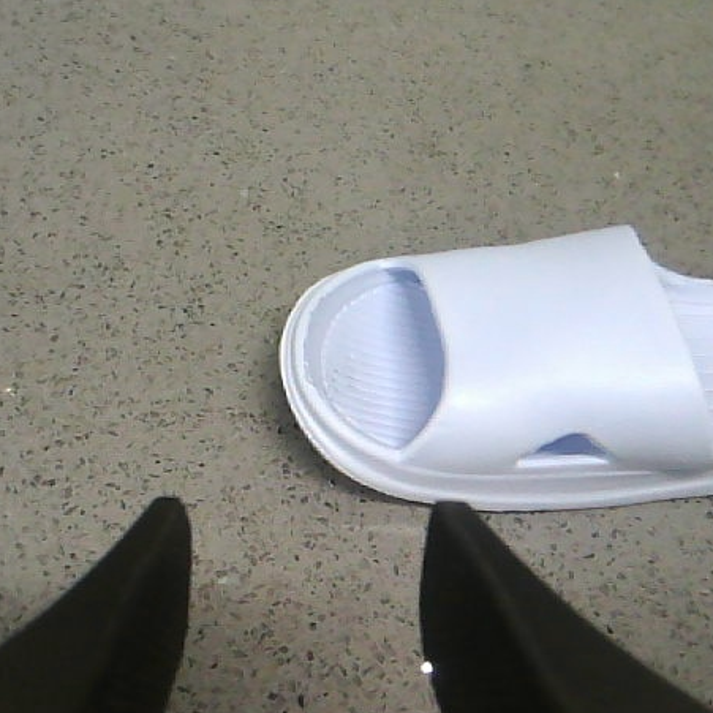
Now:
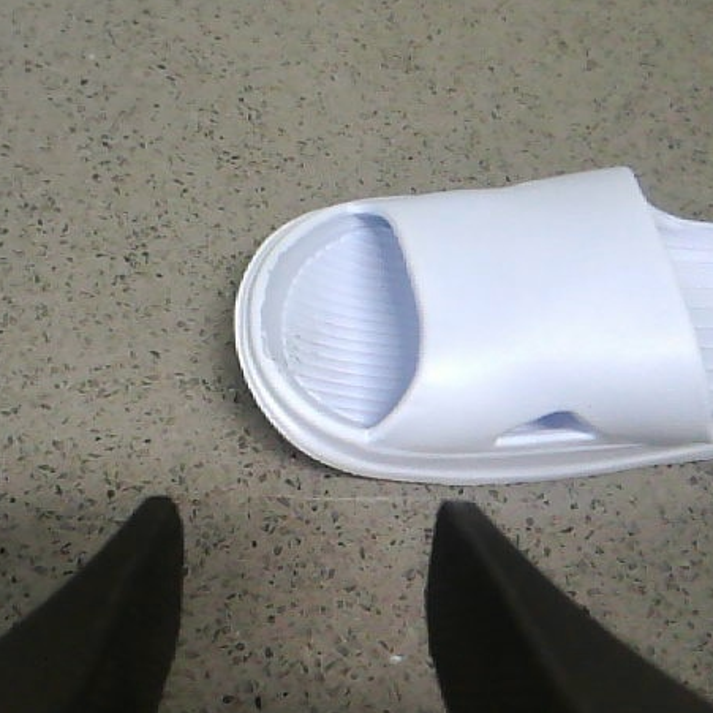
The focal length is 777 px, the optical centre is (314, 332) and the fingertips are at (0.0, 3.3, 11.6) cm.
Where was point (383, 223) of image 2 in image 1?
[411, 277]
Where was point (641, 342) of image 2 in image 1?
[645, 370]
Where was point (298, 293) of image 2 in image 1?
[336, 335]
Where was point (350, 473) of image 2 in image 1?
[384, 494]
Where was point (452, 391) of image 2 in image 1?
[475, 413]
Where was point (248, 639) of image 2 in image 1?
[291, 643]
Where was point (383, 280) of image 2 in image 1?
[412, 328]
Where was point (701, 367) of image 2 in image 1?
[703, 396]
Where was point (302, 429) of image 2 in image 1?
[340, 448]
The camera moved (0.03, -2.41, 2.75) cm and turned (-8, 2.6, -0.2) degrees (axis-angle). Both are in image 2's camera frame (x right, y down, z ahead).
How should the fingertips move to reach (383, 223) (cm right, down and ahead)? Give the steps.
Match in image 1: (411, 277)
Lens distortion: small
Without the rotation = (411, 277) rotated by (8, -2.6, 0.2) degrees = (377, 167)
Parallax in y = 167 − 223 = -56 px
Pixels from centre = 167 − 332 = -165 px
Depth = (focal length × move down − pixels from centre × move ahead) ÷ parallax = (777 × (-2.41) − (-165) × 2.75) ÷ (-56) = (-1872.57 − (-453.75)) ÷ (-56) = -1418.82 ÷ (-56) = 25.3 cm
Right of the camera = (x − centre x) × depth ÷ focal length = (383 − 314) × 25.3 ÷ 777 = 2.2 cm
Down from the camera = (y − centre y) × depth ÷ focal length = (223 − 332) × 25.3 ÷ 777 = -3.5 cm
Offset = (right, down, depth) − fingertips = (2.2, -3.5, 25.3) − (0.0, 3.3, 11.6) = (2.2, -6.8, 13.7) cm
Between the fingers? no
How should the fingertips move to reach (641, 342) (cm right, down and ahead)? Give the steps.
Match in image 1: (645, 370)
Lens distortion: small
Without the rotation = (645, 370) rotated by (8, -2.6, 0.2) degrees = (605, 263)
Parallax in y = 263 − 342 = -79 px
Pixels from centre = 263 − 332 = -69 px
Depth = (focal length × move down − pixels from centre × move ahead) ÷ parallax = (777 × (-2.41) − (-69) × 2.75) ÷ (-79) = (-1872.57 − (-189.75)) ÷ (-79) = -1682.82 ÷ (-79) = 21.3 cm
Right of the camera = (x − centre x) × depth ÷ focal length = (641 − 314) × 21.3 ÷ 777 = 9.0 cm
Down from the camera = (y − centre y) × depth ÷ focal length = (342 − 332) × 21.3 ÷ 777 = 0.3 cm
Offset = (right, down, depth) − fingertips = (9.0, 0.3, 21.3) − (0.0, 3.3, 11.6) = (9.0, -3.0, 9.7) cm
Between the fingers? no
